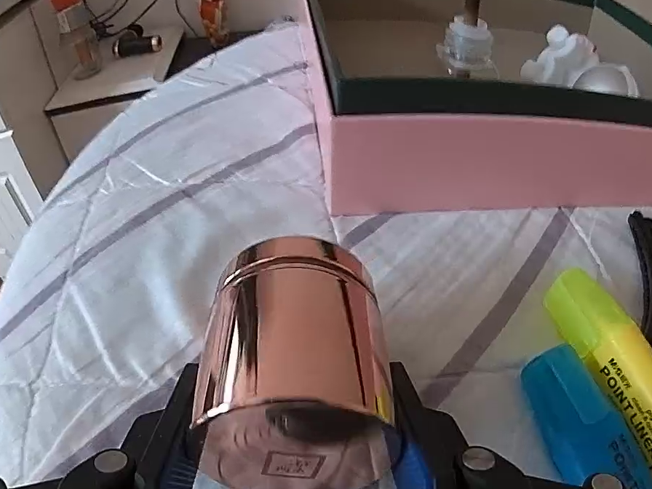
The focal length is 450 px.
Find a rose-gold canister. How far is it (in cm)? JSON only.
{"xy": [293, 392], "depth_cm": 8.0}
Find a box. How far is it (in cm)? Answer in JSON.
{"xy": [410, 136], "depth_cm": 15.0}
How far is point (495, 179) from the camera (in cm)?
16.3
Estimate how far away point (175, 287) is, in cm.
15.3
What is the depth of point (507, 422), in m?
0.114
